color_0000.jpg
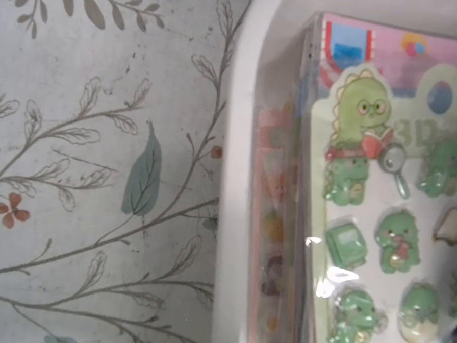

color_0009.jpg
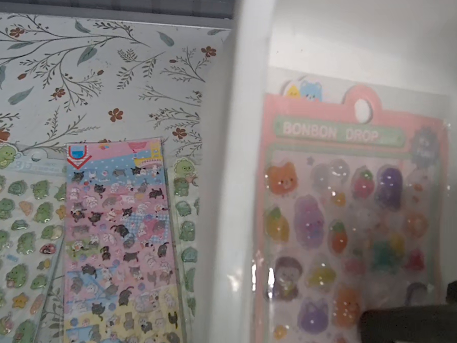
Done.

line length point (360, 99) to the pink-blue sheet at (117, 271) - 0.242 meters
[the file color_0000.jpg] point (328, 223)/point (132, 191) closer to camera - Point (328, 223)
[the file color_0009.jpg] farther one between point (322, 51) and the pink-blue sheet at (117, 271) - The pink-blue sheet at (117, 271)
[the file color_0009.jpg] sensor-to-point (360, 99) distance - 0.133 meters
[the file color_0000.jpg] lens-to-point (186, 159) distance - 0.140 meters
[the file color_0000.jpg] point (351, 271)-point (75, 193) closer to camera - Point (351, 271)
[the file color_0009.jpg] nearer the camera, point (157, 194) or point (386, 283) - Point (386, 283)
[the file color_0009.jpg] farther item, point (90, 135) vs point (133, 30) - Point (133, 30)
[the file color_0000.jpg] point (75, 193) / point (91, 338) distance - 0.053 meters
